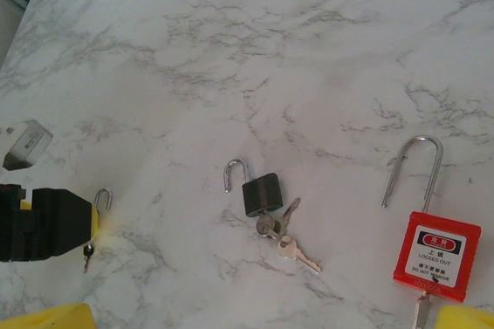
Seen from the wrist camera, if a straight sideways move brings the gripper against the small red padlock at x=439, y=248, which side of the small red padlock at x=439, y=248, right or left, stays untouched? right
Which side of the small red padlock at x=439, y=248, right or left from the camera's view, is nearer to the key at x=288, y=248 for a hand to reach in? left
